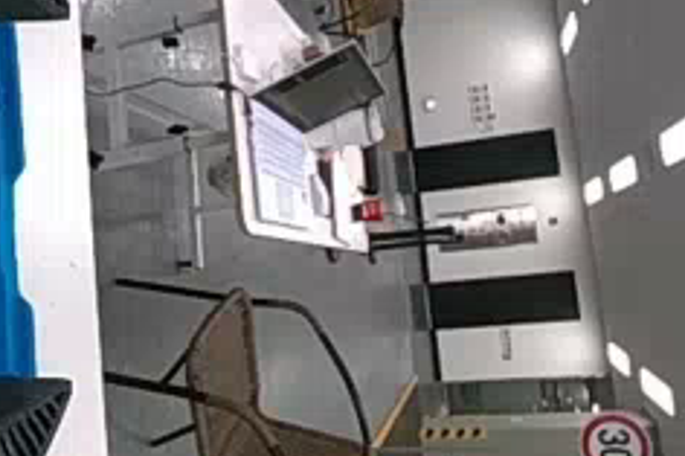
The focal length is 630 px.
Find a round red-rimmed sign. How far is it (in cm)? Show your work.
Location: (616, 445)
Edge pixels: (581, 447), (651, 447)
Size in the image = 651 - 581 = 70 px
Actual size ≈ 45.7 cm
Depth = focal length * actual size / size in the image = 630 * 45.7 / 70 = 411.3 cm
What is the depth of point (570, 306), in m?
8.41
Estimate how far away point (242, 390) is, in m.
1.77
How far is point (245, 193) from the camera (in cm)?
116.3
